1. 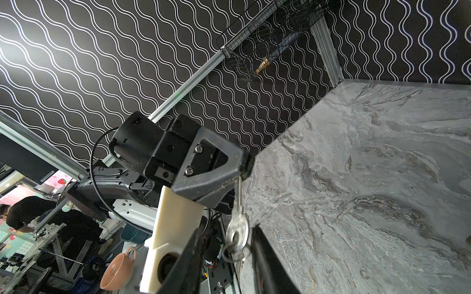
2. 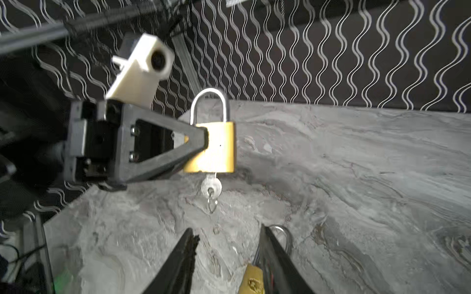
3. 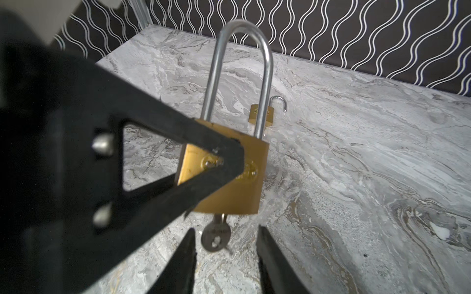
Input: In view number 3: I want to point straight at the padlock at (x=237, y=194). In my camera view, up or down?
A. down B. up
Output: B
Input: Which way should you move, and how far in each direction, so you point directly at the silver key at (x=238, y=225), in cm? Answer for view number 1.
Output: right: 0.7cm, up: 1.2cm
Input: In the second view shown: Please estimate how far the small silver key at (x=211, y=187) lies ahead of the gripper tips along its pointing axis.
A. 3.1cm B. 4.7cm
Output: B
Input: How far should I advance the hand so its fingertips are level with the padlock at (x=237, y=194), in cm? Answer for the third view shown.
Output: 1.2cm
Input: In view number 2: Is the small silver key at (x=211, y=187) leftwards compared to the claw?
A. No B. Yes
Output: B
